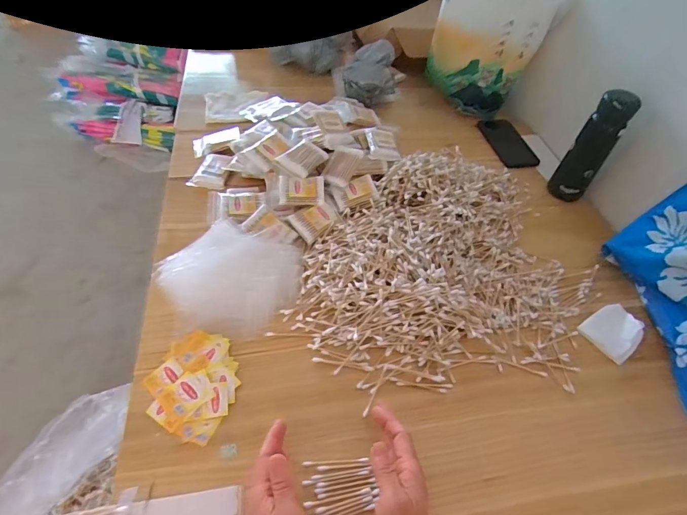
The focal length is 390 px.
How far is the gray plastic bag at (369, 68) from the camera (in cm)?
88.1
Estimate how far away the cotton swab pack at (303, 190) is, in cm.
65.7
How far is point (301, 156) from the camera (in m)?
0.672
